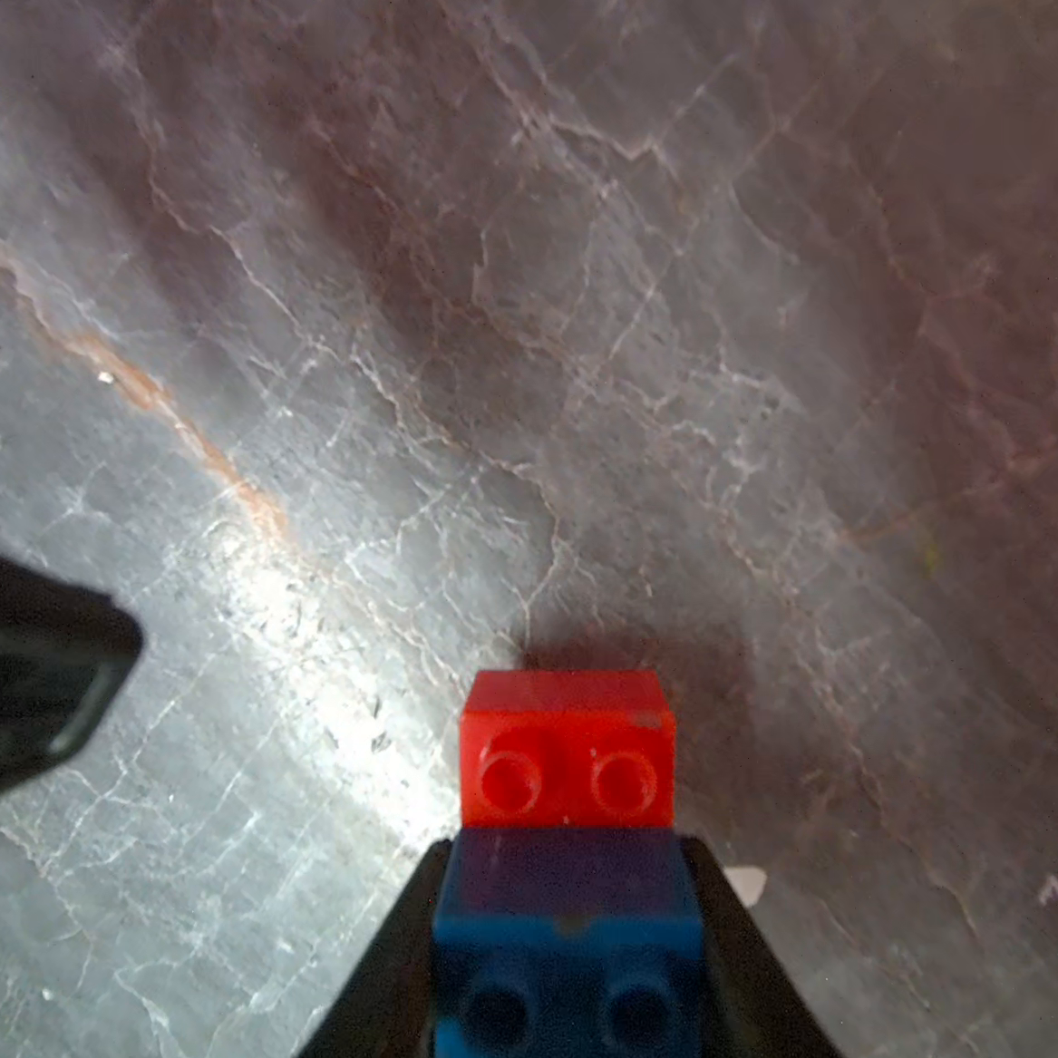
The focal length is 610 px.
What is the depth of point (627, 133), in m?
0.112
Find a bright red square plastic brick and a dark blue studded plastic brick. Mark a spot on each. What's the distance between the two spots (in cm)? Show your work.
Bright red square plastic brick: pixel (568, 749), depth ≈ 9.0 cm
Dark blue studded plastic brick: pixel (564, 941), depth ≈ 7.3 cm
Gap across the image ≈ 1.6 cm
Depth gap = 9.0 − 7.3 = 1.7 cm
Distance = √(gap across the image² + depth gap²) = √(1.6² + 1.7²) = 2.3 cm
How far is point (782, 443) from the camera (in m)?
0.115
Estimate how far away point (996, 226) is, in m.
0.111
